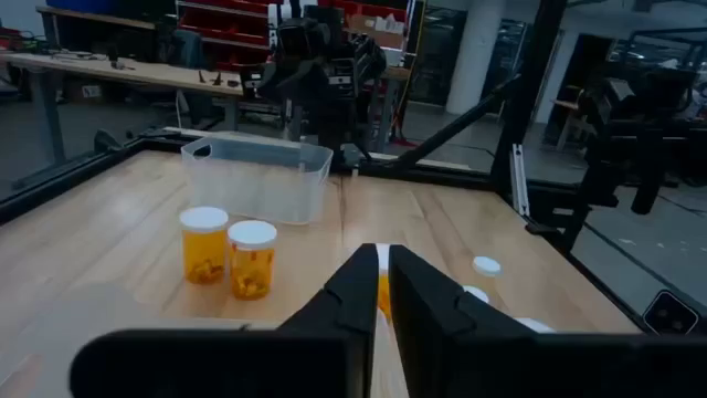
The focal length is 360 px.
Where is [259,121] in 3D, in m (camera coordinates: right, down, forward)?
(-0.978, -0.823, 3.591)

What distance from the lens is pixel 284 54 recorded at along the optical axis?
528 mm

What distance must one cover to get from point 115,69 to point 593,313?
8.763 feet

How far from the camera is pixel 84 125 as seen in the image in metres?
3.41

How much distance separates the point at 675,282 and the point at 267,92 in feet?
9.93

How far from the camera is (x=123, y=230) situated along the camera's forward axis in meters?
0.44

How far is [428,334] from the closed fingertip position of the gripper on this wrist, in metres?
0.04

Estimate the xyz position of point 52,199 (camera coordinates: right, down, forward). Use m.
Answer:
(-0.415, -0.005, 0.483)

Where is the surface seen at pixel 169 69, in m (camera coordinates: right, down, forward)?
(-1.356, -0.972, 2.576)

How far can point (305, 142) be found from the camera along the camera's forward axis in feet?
2.35

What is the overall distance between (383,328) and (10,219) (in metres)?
0.46

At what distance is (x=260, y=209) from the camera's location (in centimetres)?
51.4

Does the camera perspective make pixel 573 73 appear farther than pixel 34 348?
Yes

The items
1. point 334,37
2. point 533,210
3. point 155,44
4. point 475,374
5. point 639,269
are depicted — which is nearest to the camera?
point 475,374

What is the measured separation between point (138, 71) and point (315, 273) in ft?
7.92

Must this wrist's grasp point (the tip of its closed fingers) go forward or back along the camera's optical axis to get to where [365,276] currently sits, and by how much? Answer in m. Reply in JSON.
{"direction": "back", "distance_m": 0.029}

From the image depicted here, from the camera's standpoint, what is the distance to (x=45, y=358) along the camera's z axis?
0.859ft

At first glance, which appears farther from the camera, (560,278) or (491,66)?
(491,66)

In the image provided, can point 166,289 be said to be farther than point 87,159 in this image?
No

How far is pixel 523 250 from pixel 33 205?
68.4 centimetres

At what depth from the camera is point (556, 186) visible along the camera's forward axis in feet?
2.69

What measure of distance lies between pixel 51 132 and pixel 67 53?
1.883 feet

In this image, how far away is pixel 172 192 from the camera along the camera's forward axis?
0.55 m

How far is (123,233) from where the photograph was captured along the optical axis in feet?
1.41

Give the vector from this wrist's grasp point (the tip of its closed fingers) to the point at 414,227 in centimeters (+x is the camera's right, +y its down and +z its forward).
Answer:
(8.3, 1.9, 46.0)

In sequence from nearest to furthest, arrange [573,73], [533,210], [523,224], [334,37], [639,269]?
[334,37] < [523,224] < [533,210] < [639,269] < [573,73]

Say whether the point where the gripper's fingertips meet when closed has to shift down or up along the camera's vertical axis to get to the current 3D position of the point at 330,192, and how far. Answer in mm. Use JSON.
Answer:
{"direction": "up", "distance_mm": 37}
